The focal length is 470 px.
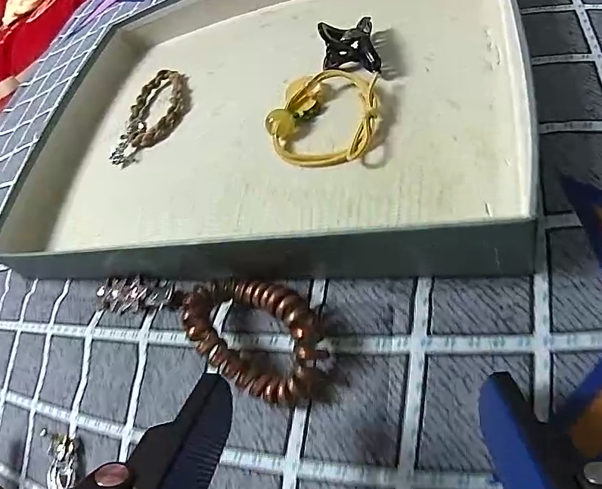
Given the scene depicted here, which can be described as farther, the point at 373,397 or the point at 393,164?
the point at 393,164

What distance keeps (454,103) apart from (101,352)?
196mm

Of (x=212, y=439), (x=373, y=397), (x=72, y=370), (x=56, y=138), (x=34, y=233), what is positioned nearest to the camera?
(x=212, y=439)

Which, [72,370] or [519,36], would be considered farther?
[72,370]

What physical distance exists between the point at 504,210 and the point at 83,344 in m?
0.200

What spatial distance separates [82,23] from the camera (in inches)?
20.47

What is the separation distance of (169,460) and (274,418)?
3.02 inches

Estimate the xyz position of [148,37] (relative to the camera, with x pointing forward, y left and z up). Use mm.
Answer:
(338, 127, 167)

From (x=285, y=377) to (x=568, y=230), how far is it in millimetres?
109

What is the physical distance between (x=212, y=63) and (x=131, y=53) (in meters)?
0.113

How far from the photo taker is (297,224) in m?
0.187

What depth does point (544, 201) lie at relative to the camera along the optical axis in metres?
0.148

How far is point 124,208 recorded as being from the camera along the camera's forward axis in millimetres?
245

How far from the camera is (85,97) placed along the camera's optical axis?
1.028 ft

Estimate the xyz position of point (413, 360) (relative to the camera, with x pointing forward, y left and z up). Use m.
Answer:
(0.142, -0.035, -0.037)

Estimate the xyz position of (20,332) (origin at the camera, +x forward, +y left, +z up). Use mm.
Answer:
(246, 174, -51)

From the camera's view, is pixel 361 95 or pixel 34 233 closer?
pixel 361 95

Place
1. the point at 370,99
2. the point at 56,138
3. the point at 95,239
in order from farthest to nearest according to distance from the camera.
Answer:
the point at 56,138, the point at 95,239, the point at 370,99

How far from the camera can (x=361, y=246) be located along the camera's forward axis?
0.140m

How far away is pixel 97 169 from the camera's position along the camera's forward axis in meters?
0.282

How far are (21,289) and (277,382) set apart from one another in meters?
0.210

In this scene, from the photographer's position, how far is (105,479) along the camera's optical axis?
0.245ft

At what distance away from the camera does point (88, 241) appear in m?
0.248
